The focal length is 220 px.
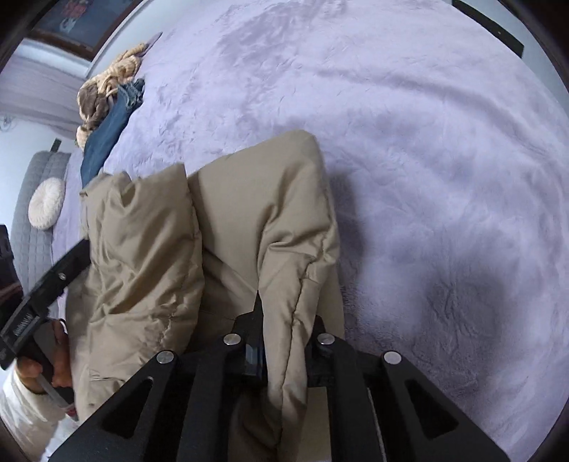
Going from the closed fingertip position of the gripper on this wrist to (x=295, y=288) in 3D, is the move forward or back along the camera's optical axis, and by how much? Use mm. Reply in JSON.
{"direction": "back", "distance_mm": 36}

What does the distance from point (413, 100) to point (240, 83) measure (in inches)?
8.22

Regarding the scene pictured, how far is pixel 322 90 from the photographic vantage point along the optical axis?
0.160 m

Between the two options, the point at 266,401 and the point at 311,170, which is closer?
the point at 266,401

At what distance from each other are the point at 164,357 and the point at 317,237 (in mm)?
86

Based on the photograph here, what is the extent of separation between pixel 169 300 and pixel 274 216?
0.284 ft

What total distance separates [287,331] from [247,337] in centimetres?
1.7

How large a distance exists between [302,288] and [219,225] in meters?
0.069

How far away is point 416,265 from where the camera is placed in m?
0.112

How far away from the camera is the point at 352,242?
0.133 meters

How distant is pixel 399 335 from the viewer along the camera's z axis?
11.0 centimetres

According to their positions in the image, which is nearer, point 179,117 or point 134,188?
point 134,188

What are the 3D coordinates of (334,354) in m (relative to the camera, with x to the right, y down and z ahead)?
(0.020, 0.041, 0.070)

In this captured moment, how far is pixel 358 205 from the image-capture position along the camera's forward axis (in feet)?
0.442

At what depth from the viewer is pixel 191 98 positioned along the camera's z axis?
10.61 inches

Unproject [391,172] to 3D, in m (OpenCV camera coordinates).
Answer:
(0.074, -0.046, 0.126)

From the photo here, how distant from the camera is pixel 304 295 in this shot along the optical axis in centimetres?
9.2

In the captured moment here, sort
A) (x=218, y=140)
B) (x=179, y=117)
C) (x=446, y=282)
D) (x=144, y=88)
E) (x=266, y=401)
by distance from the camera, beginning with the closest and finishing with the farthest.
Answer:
(x=266, y=401), (x=446, y=282), (x=218, y=140), (x=179, y=117), (x=144, y=88)

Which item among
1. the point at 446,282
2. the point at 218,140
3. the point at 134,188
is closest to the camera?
the point at 446,282

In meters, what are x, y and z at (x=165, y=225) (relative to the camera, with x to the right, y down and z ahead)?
(-0.072, -0.011, 0.127)

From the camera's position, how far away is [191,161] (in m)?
0.244

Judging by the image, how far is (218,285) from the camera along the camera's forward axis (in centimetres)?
15.2

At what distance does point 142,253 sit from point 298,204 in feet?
0.330

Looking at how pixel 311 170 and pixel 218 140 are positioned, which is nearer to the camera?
pixel 311 170

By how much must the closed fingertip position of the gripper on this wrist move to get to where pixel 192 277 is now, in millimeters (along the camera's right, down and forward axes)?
(-59, -13, 8)

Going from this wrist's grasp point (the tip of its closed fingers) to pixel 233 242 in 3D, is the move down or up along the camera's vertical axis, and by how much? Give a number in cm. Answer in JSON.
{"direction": "up", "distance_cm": 3.7}

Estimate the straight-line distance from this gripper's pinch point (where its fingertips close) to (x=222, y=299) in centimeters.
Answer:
4.7
